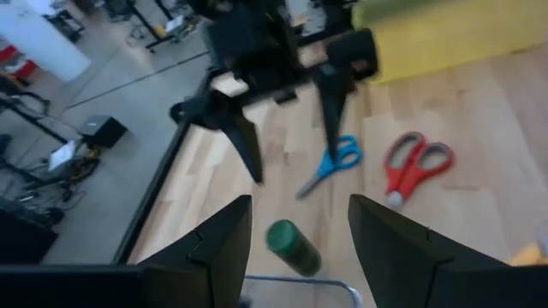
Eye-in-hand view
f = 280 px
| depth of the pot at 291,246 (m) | 0.255 |
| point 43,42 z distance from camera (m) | 4.681 |
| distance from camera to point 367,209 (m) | 0.090 |
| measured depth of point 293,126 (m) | 0.503 |
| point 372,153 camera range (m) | 0.390 |
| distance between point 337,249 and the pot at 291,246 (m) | 0.101 |
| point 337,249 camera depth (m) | 0.331 |
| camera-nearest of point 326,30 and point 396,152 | point 396,152 |
